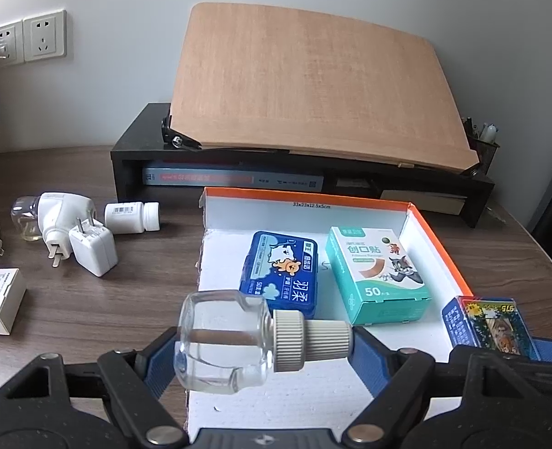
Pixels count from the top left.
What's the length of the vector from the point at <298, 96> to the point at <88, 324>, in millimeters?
About 319 millimeters.
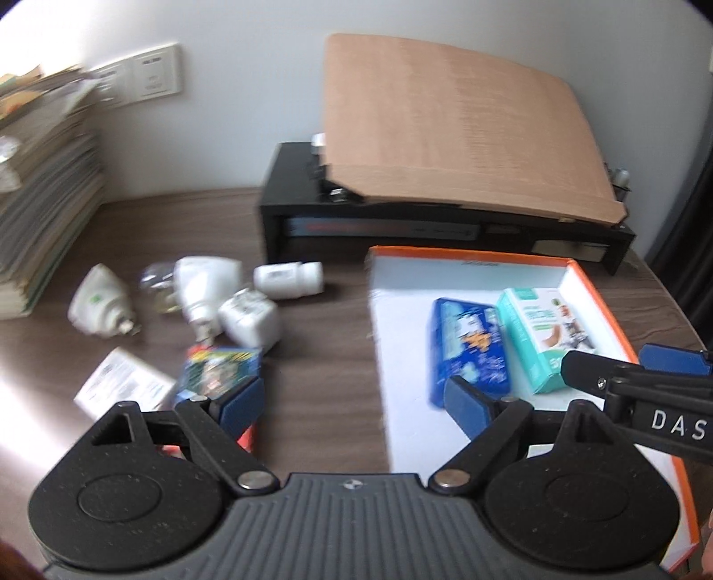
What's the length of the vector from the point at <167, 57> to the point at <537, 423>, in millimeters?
About 543 millimeters.
